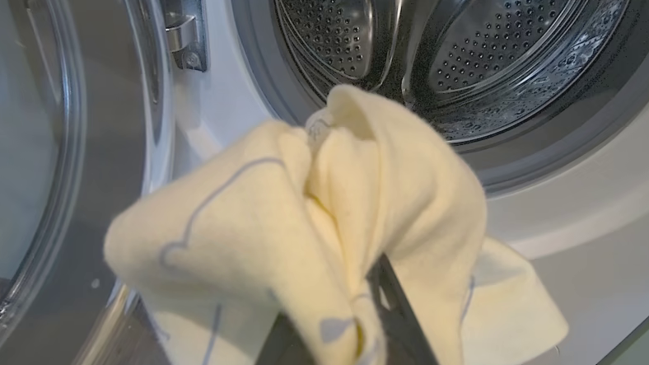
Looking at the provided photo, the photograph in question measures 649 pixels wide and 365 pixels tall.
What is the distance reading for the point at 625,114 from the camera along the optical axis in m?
0.304

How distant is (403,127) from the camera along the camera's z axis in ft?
0.341

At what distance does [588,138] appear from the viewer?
32.1 cm

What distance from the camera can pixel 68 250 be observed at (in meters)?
0.239

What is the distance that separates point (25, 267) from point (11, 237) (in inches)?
0.75

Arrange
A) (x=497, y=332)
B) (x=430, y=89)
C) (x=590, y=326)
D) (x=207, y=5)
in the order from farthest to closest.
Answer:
(x=430, y=89), (x=590, y=326), (x=207, y=5), (x=497, y=332)

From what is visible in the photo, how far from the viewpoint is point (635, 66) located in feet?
0.939

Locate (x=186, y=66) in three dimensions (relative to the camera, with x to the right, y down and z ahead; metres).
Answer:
(-0.111, -0.094, 0.338)

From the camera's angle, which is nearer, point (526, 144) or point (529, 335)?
point (529, 335)

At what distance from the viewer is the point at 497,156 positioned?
0.367 m

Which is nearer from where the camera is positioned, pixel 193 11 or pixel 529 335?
pixel 529 335

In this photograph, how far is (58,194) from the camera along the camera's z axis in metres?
0.240

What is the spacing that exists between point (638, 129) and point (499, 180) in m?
0.116

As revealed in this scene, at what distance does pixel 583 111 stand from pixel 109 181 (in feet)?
1.155

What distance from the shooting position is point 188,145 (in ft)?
1.204

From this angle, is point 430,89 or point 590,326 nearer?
point 590,326

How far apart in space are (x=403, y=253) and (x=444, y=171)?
0.079 ft

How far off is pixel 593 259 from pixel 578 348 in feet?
0.558

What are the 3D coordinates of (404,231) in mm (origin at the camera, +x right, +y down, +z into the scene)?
(20, 12, 96)

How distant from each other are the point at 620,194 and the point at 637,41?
0.132 meters

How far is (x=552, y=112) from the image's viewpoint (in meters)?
0.362

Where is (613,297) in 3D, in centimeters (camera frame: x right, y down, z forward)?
(30.9, 12.4, 40.3)

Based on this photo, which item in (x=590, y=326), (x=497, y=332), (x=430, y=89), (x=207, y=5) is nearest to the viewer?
(x=497, y=332)
